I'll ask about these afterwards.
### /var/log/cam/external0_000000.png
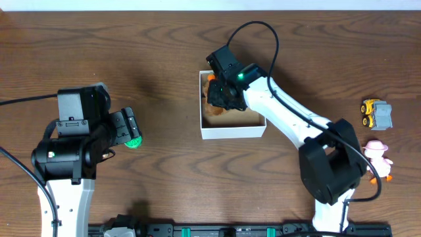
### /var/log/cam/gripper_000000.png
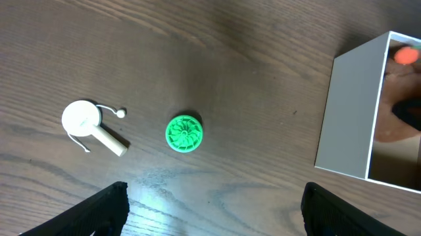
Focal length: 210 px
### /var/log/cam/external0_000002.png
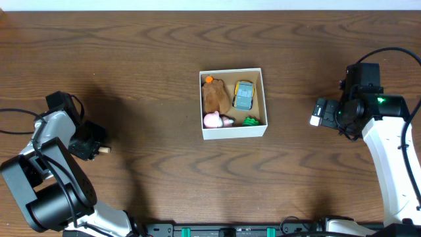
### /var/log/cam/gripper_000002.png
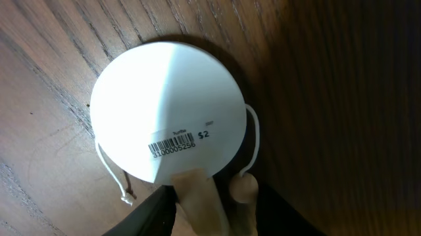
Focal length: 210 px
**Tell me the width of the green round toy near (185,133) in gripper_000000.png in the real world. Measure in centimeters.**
5.2

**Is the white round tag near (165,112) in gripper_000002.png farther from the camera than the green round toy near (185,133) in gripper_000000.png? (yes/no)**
no

